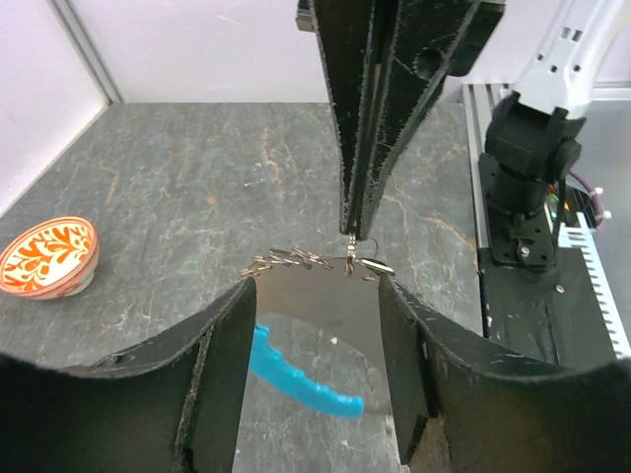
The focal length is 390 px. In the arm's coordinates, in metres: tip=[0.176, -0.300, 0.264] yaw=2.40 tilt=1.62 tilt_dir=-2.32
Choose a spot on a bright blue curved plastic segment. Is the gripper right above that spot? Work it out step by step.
Bright blue curved plastic segment: pixel (268, 364)
Where the gripper would land: (359, 452)
Offset right in the image ~ -0.046 m
Offset up in the image ~ 0.016 m
Image right, in the arm's axes = (cos(yaw), sin(yaw)) = (cos(2.40), sin(2.40)) = (-0.737, 0.675)
Image up, in the arm's axes = (-sin(yaw), cos(yaw)) = (-0.675, -0.737)
Move = offset right * image right + offset up * image up = -0.046 * (-0.737, 0.675) + 0.016 * (-0.675, -0.737) = (0.023, -0.043) m
New position = tip + move = (0.176, -0.300) + (0.023, -0.043) = (0.199, -0.343) m
Length of the move = sqrt(0.023**2 + (-0.043)**2) = 0.049 m
Lined up (within 0.02 m)? 0.049 >= 0.02, so no
